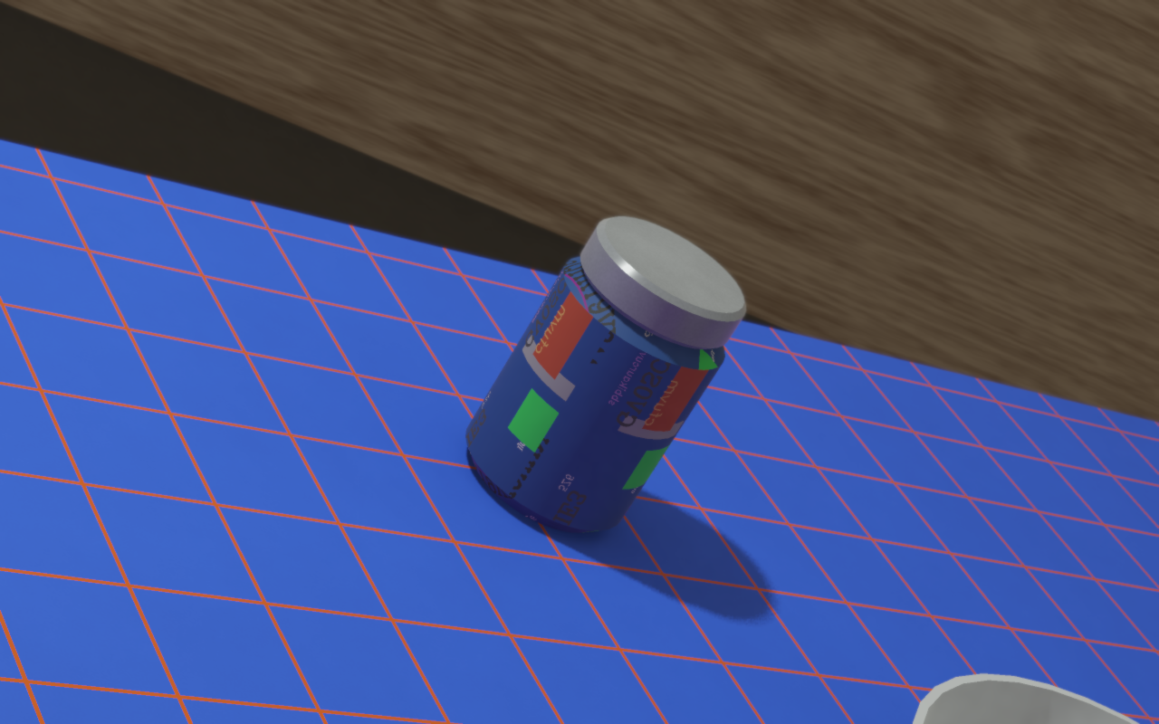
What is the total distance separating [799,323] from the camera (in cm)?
384.8

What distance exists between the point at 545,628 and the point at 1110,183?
3.14 m

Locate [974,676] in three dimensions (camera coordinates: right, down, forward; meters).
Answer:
(0.124, 0.099, 0.797)

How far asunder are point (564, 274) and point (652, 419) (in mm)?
56

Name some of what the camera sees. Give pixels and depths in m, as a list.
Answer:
- jar (605,376): 0.820 m

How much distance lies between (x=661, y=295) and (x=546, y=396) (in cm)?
5.3

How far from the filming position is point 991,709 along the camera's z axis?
0.81 m

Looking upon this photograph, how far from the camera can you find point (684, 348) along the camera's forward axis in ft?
2.70

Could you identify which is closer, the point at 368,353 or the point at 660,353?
the point at 660,353

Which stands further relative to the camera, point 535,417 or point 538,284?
point 538,284

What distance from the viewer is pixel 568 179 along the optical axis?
3.65 metres

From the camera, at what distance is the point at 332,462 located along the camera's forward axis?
81.3 cm

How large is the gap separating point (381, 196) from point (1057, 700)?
2.72 m

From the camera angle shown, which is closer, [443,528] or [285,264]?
[443,528]

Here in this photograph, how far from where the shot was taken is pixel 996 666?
3.084 feet

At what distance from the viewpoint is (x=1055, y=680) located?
0.96 m

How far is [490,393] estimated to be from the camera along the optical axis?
856mm

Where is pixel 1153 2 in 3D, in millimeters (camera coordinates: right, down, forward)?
(826, -518, 3660)
